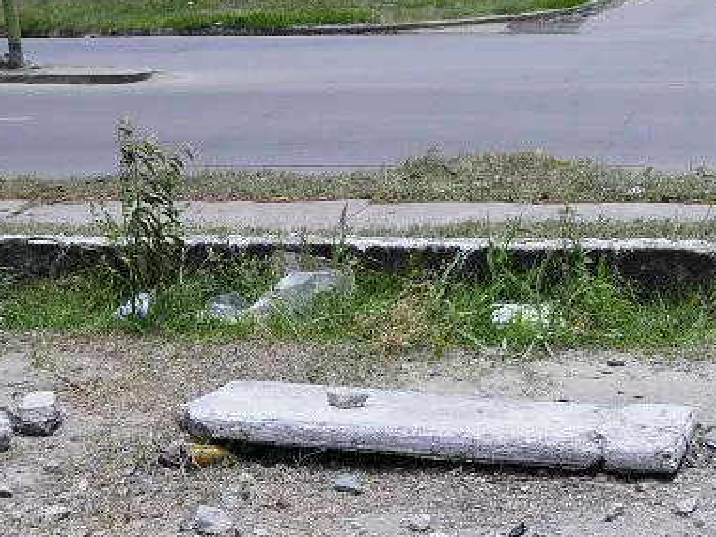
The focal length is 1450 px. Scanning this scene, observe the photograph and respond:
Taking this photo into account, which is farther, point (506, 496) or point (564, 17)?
point (564, 17)

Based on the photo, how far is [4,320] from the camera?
26.1ft

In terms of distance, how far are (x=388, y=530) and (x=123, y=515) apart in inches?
37.9

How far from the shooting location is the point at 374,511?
5.18 metres

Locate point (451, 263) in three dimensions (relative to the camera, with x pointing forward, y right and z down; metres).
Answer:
(7.86, 0.51, -0.03)

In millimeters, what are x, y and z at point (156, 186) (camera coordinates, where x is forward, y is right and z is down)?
(7635, -1014, -419)

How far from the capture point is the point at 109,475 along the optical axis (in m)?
5.66

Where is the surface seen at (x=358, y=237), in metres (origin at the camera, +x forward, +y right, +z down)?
(8.72, 0.01, -0.19)

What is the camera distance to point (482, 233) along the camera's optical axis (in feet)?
30.1

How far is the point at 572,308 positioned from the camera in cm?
739

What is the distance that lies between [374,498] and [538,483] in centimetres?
60

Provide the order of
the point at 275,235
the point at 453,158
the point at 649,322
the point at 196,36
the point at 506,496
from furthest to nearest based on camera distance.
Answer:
the point at 196,36 → the point at 453,158 → the point at 275,235 → the point at 649,322 → the point at 506,496

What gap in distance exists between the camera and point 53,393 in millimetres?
6532

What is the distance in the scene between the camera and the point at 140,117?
16478 mm

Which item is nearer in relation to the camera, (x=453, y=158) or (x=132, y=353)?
(x=132, y=353)

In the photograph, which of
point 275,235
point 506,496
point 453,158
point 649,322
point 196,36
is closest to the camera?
point 506,496

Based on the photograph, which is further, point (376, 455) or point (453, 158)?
point (453, 158)

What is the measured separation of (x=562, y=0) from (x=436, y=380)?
2305cm

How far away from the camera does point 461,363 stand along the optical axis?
22.6 ft

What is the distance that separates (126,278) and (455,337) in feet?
6.27

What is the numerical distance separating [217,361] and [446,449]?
1.84 meters

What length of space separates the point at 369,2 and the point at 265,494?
78.7 ft

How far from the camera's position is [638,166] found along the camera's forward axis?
12.2m
